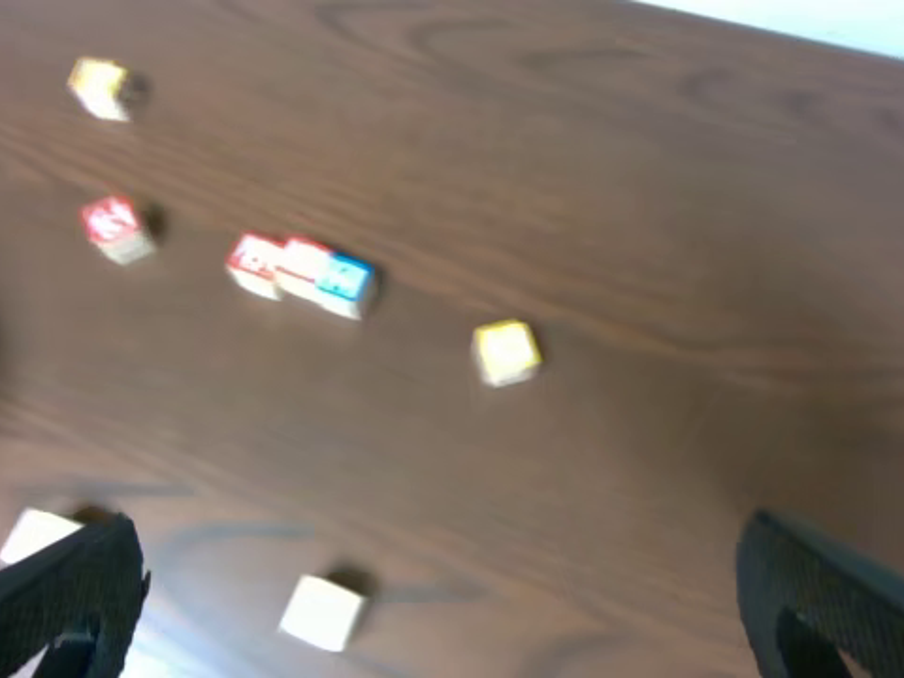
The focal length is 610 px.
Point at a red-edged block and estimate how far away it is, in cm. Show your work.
Position in the image: (115, 226)
Endpoints: (101, 200), (131, 261)
Size in pixels = √((131 - 101)² + (261 - 200)²) = 68 px
True size ≈ 4.7 cm
Depth = focal length · true size / size in pixels = 610 · 4.7 / 68 = 42.2 cm
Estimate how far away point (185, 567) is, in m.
0.37
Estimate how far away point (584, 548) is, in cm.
37.6
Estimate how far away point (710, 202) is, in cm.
47.6
